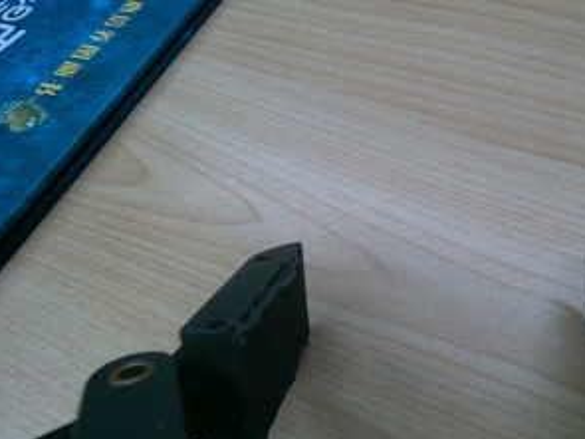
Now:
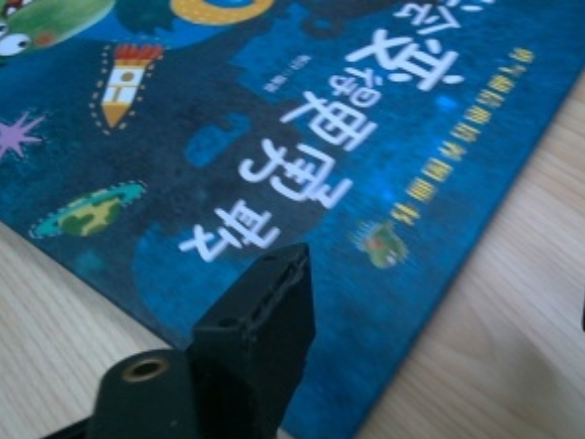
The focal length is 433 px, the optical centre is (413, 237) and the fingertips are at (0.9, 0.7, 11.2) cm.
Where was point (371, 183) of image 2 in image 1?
[16, 74]
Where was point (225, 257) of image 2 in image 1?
out of view
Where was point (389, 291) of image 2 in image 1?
[26, 145]
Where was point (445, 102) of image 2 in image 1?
[100, 3]
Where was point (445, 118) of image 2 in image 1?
[98, 14]
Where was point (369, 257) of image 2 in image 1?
[8, 126]
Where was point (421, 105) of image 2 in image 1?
[75, 9]
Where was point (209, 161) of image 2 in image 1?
out of view
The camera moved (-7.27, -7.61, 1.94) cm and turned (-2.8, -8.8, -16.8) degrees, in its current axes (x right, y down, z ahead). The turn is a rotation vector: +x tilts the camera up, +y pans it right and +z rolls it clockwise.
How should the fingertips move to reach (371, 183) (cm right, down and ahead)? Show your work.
Same point in image 1: (16, 74)
Lens distortion: small
With the camera's turn undone = (16, 74) rotated by (2.8, 8.8, 16.8) degrees = (174, -22)
Disparity in y = -22 − 183 = -205 px
Pixels from centre = -22 − 237 = -259 px
Depth = (focal length × move down − pixels from centre × move ahead) / disparity = (433 × (-7.61) − (-259) × 1.94) / (-205) = (-3295.13 − (-502.46)) / (-205) = -2792.67 / (-205) = 13.6 cm
Right of the camera = (x − centre x) × depth / focal length = (371 − 413) × 13.6 / 433 = -1.3 cm
Down from the camera = (y − centre y) × depth / focal length = (183 − 237) × 13.6 / 433 = -1.7 cm
From the fingertips = (right, down, depth) − fingertips = (-1.3, -1.7, 13.6) − (0.9, 0.7, 11.2) = (-2.2, -2.4, 2.4) cm
Between the fingers? no
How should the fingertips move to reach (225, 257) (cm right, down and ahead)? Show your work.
Same point in image 1: out of view, so can't triangulate
Depth by eye ≈ 11.5 cm
Right of the camera = (x − centre x) × depth / focal length = (225 − 413) × 11.5 / 433 = -5.0 cm
Down from the camera = (y − centre y) × depth / focal length = (257 − 237) × 11.5 / 433 = 0.5 cm
From the fingertips = (right, down, depth) − fingertips = (-5.0, 0.5, 11.5) − (0.9, 0.7, 11.2) = (-5.9, -0.2, 0.3) cm
Between the fingers? no
